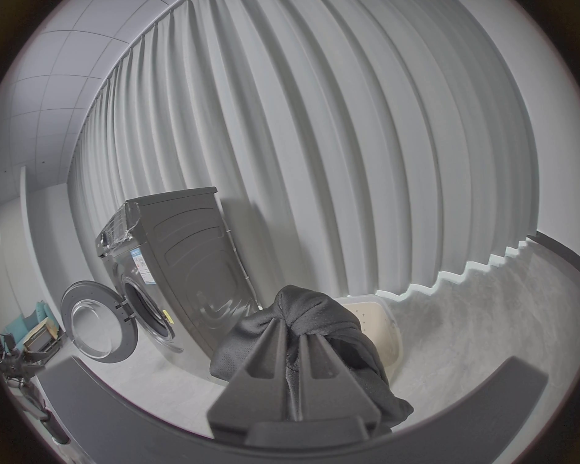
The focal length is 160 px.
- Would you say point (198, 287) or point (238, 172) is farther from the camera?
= point (238, 172)
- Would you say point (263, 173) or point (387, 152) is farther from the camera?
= point (263, 173)
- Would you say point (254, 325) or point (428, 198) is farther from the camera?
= point (428, 198)
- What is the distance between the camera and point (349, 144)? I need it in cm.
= 62.8
